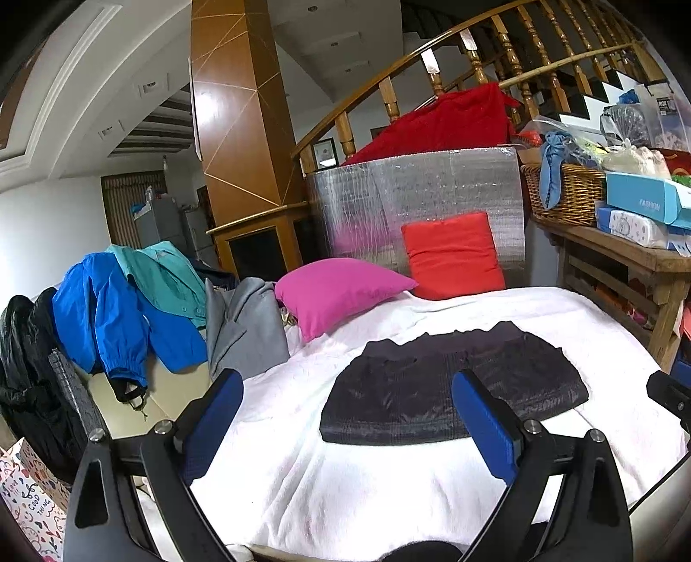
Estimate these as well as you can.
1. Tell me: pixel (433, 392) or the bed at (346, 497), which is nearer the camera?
The bed at (346, 497)
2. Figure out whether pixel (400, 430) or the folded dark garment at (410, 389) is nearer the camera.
Pixel (400, 430)
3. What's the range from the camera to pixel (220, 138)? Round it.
38 in
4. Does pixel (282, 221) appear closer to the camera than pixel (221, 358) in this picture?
No
